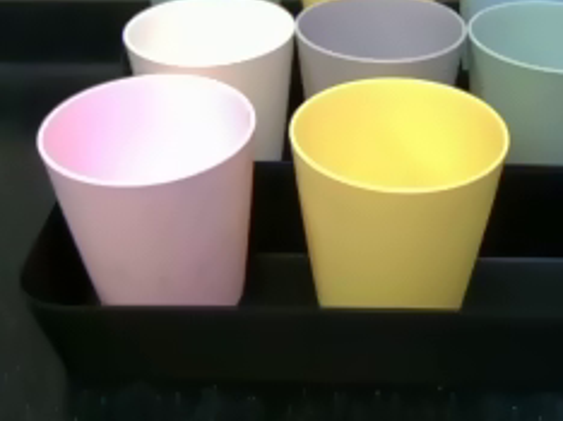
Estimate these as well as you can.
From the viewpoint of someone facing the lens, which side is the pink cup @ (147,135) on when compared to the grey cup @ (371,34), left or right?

Right.

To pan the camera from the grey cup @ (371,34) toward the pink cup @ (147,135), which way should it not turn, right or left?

Right.

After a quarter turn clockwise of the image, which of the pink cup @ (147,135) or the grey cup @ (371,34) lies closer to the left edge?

The pink cup.

